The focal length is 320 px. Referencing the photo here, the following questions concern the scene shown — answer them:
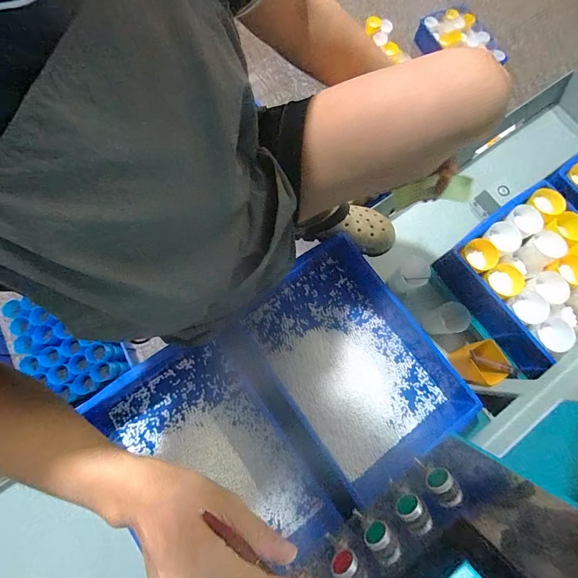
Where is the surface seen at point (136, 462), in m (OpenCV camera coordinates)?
(-0.122, 0.139, 0.262)

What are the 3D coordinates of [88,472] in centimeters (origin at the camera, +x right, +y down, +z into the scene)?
(-15.5, 14.2, 25.3)

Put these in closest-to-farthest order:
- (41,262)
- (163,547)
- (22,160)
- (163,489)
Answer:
(22,160) < (41,262) < (163,547) < (163,489)

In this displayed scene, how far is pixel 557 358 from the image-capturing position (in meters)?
0.578

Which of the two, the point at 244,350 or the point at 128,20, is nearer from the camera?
the point at 128,20

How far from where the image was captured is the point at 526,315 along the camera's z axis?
61.6 centimetres

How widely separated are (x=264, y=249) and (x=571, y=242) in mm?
630

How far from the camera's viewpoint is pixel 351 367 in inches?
25.38

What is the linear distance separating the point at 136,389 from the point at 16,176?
21.67 inches

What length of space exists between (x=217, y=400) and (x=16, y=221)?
0.522 metres

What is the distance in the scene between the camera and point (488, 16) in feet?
5.652

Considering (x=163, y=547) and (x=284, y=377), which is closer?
(x=163, y=547)

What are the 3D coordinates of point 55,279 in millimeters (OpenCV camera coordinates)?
(-142, -6, 199)

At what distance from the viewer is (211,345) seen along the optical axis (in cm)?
64.7

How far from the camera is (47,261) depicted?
191 millimetres

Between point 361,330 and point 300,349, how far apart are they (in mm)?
133

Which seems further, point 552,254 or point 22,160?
point 552,254

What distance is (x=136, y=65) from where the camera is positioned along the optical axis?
7.52 inches

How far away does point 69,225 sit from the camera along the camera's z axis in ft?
0.630

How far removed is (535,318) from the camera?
601 millimetres

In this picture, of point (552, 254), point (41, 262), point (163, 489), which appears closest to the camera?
point (41, 262)

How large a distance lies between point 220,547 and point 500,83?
0.442 meters

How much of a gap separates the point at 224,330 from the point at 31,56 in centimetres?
53.8
